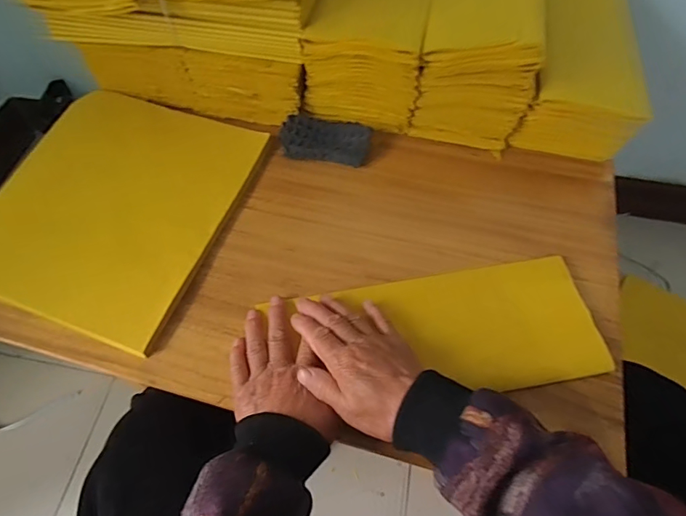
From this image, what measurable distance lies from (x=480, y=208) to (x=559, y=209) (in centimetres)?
8.7

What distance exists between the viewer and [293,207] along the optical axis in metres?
0.514

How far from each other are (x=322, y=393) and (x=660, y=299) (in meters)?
0.731

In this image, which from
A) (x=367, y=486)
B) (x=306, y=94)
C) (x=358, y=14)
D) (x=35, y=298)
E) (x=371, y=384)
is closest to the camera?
(x=371, y=384)

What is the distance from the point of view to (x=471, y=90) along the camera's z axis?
1.631 feet

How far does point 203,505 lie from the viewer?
298 mm

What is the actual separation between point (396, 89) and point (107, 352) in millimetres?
414

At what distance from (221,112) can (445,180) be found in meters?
0.305

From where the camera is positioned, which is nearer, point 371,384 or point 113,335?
point 371,384

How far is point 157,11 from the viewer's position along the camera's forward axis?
1.609 feet

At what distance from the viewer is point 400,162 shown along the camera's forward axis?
0.544m

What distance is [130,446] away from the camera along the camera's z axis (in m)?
0.395

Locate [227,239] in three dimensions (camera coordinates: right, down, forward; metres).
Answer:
(-0.129, -0.020, 0.492)

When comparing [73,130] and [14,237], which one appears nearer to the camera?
[14,237]

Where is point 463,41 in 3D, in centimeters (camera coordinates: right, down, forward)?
(12.4, -22.3, 46.2)

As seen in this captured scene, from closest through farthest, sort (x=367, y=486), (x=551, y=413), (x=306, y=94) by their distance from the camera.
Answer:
(x=551, y=413) < (x=306, y=94) < (x=367, y=486)

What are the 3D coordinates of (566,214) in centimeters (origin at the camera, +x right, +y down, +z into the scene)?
(25.0, -4.9, 50.7)

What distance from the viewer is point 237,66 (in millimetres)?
525

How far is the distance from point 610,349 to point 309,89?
425 mm

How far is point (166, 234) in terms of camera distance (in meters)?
0.481

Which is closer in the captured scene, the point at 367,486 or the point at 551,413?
the point at 551,413

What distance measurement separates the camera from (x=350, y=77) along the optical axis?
1.670 ft

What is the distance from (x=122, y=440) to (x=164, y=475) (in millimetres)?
50
